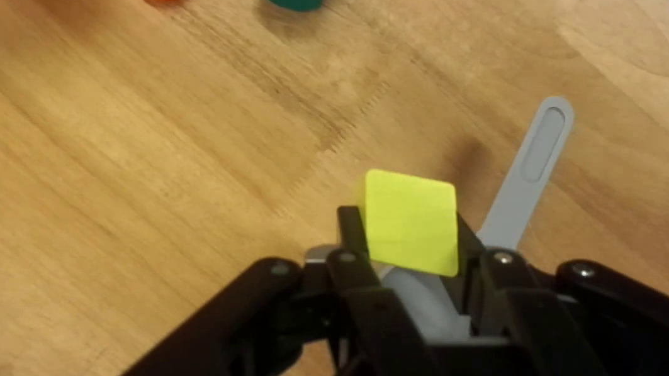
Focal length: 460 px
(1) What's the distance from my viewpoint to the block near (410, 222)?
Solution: It's about 0.153 m away.
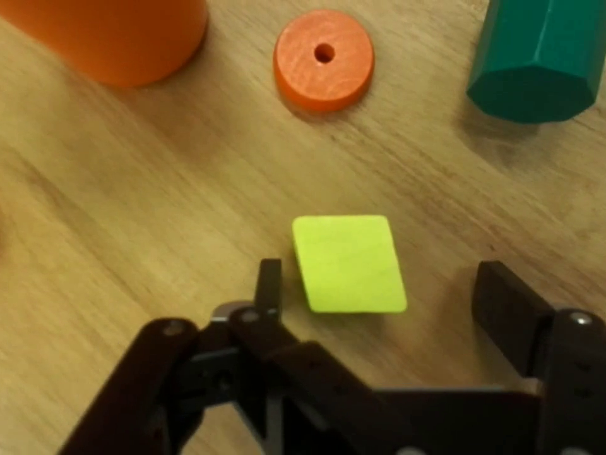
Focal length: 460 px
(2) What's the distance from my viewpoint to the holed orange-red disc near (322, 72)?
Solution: It's about 0.167 m away.
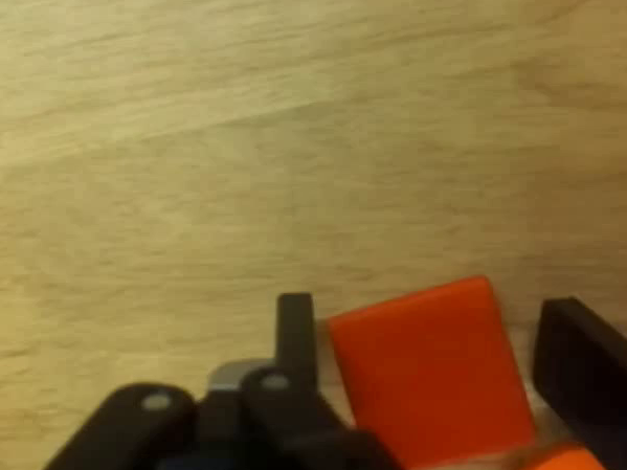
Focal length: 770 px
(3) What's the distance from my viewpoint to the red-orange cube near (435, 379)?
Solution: It's about 0.145 m away.
